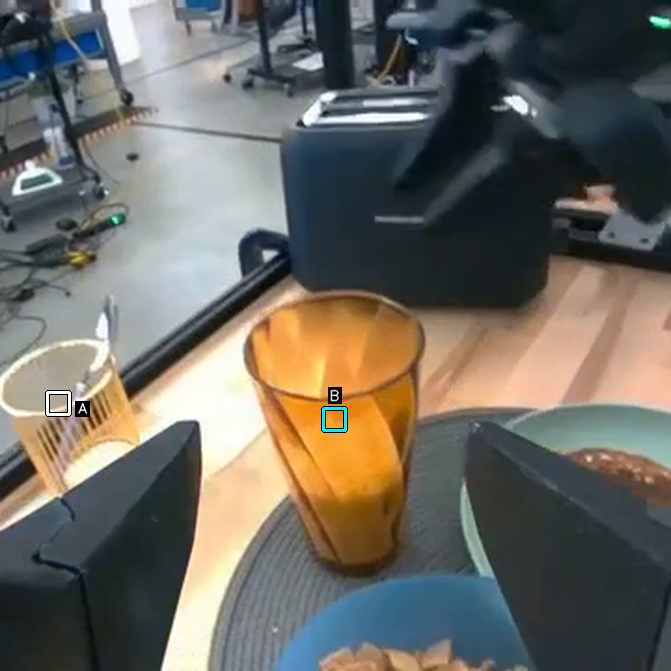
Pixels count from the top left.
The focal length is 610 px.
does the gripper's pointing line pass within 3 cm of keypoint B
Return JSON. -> {"estimate": false}
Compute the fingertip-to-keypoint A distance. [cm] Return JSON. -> {"estimate_cm": 34.0}
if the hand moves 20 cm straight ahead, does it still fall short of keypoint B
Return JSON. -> {"estimate": false}
